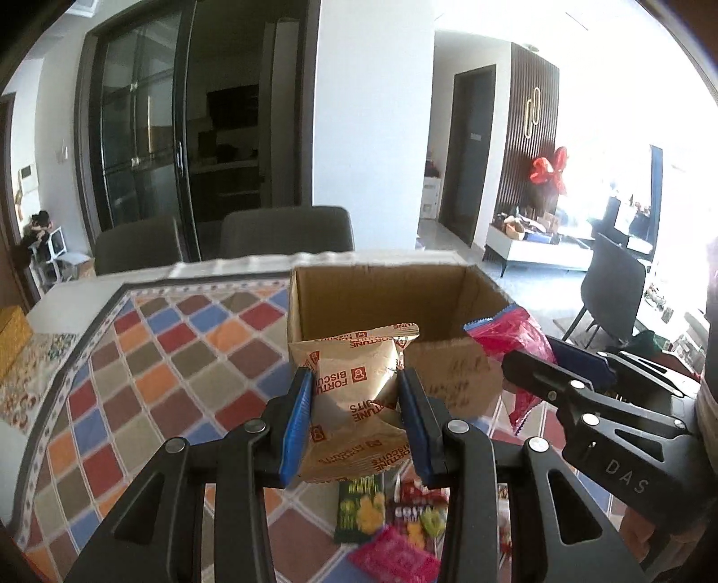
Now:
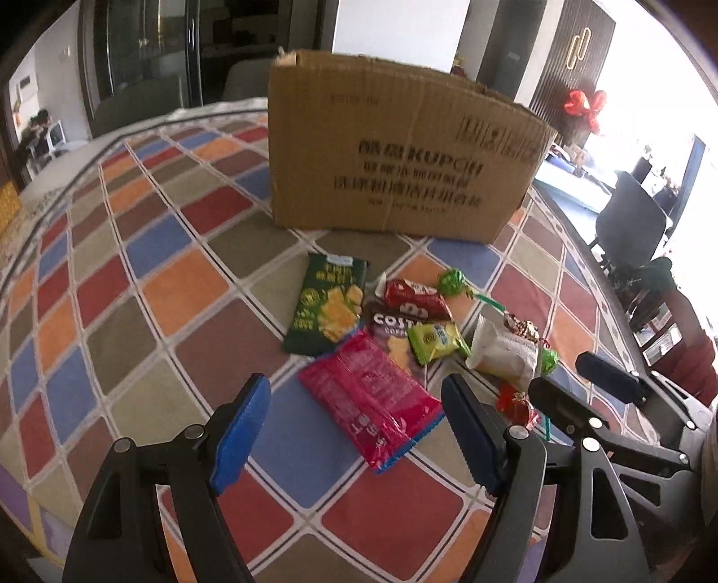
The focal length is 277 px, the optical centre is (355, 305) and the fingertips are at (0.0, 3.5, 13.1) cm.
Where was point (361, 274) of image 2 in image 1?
[381, 482]
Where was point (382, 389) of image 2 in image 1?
[407, 562]
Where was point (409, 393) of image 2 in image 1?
[424, 561]
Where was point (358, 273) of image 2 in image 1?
[379, 480]
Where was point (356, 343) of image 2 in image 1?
[386, 535]
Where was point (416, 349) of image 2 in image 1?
[427, 529]
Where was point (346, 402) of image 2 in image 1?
[385, 572]
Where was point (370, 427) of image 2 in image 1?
out of view
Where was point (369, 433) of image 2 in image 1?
out of view
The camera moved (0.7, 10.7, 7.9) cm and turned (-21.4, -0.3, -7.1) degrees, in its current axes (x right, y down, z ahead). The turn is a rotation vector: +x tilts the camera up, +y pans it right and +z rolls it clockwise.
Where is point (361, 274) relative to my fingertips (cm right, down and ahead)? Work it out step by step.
In image 1: (381, 482)
Lens distortion: too large to triangulate
Estimated depth ~ 21.2 cm
Right of the camera = (x - centre x) * depth / focal length = (361 - 355) * 21.2 / 277 = 0.5 cm
Down from the camera = (y - centre y) * depth / focal length = (274 - 305) * 21.2 / 277 = -2.4 cm
From the fingertips = (right, down, depth) - fingertips = (0.5, -2.4, 21.2) - (0.0, 3.5, 13.1) = (0.5, -5.9, 8.1) cm
Between the fingers? no
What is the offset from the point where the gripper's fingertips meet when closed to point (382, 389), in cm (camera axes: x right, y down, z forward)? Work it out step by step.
In image 1: (407, 562)
Lens distortion: too large to triangulate
Estimated depth ~ 15.0 cm
Right of the camera ~ 1.5 cm
Down from the camera ~ 4.8 cm
From the fingertips = (right, down, depth) - fingertips = (1.5, 4.8, 15.0) - (0.0, 3.5, 13.1) = (1.5, 1.3, 1.9) cm
Between the fingers? no
